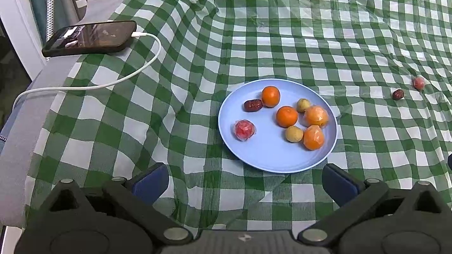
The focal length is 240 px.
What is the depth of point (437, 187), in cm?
29.7
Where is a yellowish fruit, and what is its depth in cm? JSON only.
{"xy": [293, 133], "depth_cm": 36.5}
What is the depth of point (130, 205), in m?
0.072
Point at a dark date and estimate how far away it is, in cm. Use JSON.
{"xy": [251, 106], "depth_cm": 40.8}
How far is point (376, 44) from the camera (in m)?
0.567
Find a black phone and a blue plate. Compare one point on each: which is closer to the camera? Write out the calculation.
Black phone: at (101, 37), depth ≈ 29.0 cm
Blue plate: at (266, 150), depth ≈ 36.3 cm
Depths: 29.0 < 36.3
Answer: black phone
